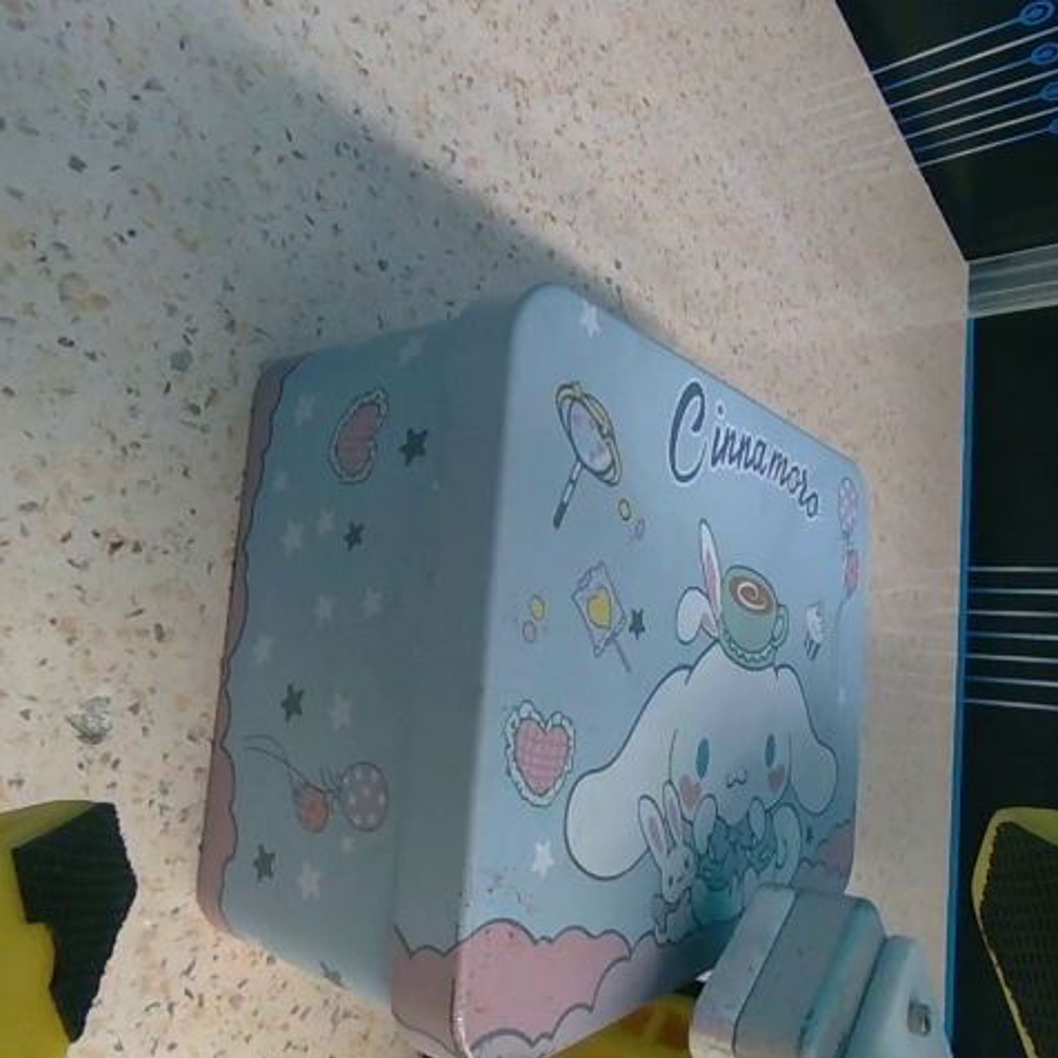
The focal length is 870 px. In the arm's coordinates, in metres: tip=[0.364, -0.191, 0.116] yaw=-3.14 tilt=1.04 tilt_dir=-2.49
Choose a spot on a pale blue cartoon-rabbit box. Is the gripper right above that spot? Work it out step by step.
Pale blue cartoon-rabbit box: at (541, 701)
Going straight down, the gripper lands at: (82, 746)
Gap right in the image ≈ 0.038 m
Gap up in the image ≈ 0.011 m
Image right, in the arm's axes = (cos(yaw), sin(yaw)) = (cos(-3.14), sin(-3.14)) = (-1.000, -0.002)
Image up, in the arm's axes = (-sin(yaw), cos(yaw)) = (0.002, -1.000)
Move = gap right × image right + gap up × image up = 0.038 × (-1.000, -0.002) + 0.011 × (0.002, -1.000) = (-0.038, -0.011) m
New position = tip + move = (0.364, -0.191) + (-0.038, -0.011) = (0.326, -0.202) m
Length of the move = √((-0.038)² + (-0.011)²) = 0.040 m
Lined up (within 0.02 m)? 0.040 ≥ 0.02, so no
